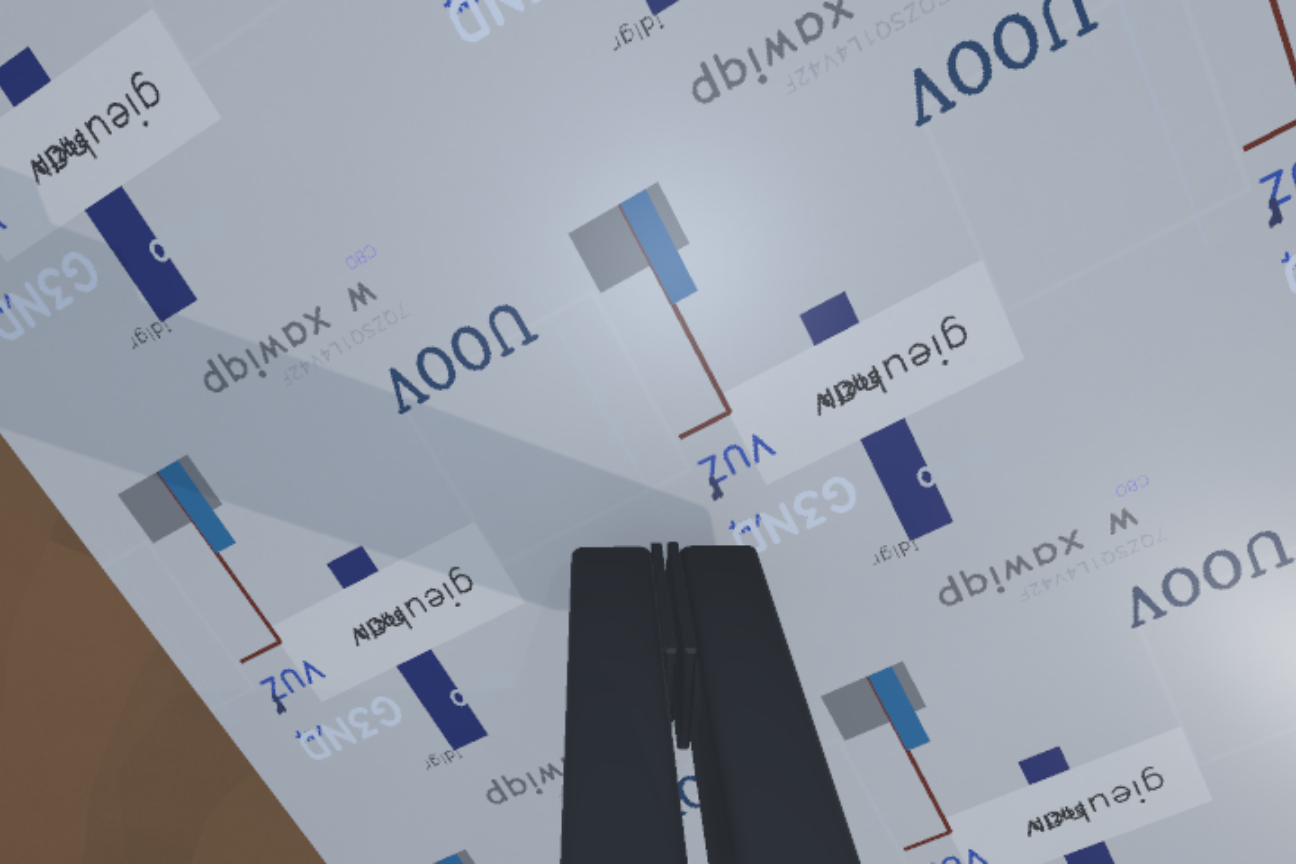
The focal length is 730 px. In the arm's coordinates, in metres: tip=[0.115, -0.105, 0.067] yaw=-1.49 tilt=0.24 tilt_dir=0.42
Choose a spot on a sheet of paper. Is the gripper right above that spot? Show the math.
Sheet of paper: at (692, 332)
Going straight down, the gripper lands at: (661, 576)
Gap right in the picture ≈ 0.004 m
Gap up in the picture ≈ 0.038 m
Picture right, in the arm's axes = (cos(yaw), sin(yaw)) = (cos(-1.49), sin(-1.49)) = (0.081, -0.997)
Picture up, in the arm's axes = (-sin(yaw), cos(yaw)) = (0.997, 0.081)
Move = gap right × picture right + gap up × picture up = 0.004 × (0.081, -0.997) + 0.038 × (0.997, 0.081) = (0.038, -0.001) m
Goal = tip + move = (0.115, -0.105) + (0.038, -0.001) = (0.153, -0.106) m
Length of the move = √(0.038² + (-0.001)²) = 0.038 m
Lined up (within 0.02 m)? 0.038 ≥ 0.02, so no
